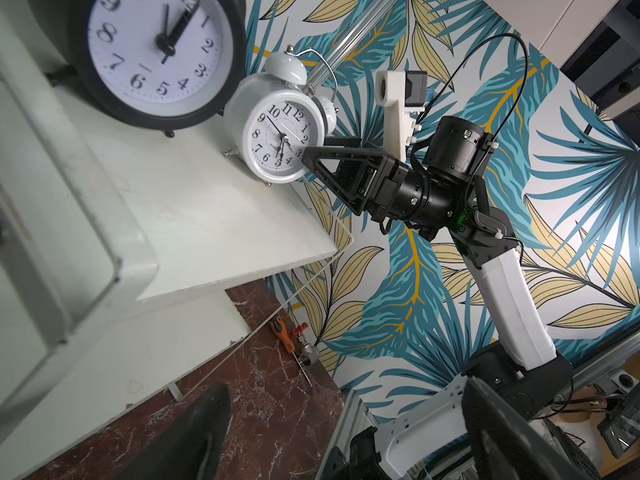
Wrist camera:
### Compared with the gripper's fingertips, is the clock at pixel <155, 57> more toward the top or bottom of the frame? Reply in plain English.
The clock at pixel <155, 57> is nearer the top of the frame than the gripper's fingertips.

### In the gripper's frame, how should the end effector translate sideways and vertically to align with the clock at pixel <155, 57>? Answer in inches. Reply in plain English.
To line the gripper up with the clock at pixel <155, 57> in its own frame, it should move 4.1 in to the left and 4.1 in up.

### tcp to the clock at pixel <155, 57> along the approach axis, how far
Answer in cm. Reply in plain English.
In the pointing direction, the distance still to close between the jaws and the clock at pixel <155, 57> is 11.0 cm.

